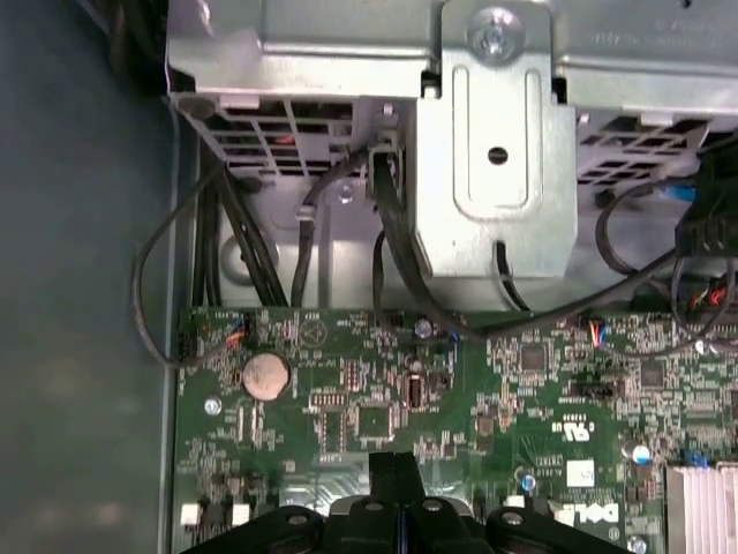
Say the depth of the spot at (693, 19). A rough figure will do. approximately 139 millimetres
So how far away from us is the spot at (181, 194) in this picture? A rough figure will do. approximately 205 millimetres
How far from the camera would you say the green board at (462, 392) is? A rough figure will do. approximately 210 millimetres
Tell me if the spot at (168, 51) is farther away than the spot at (305, 339). no
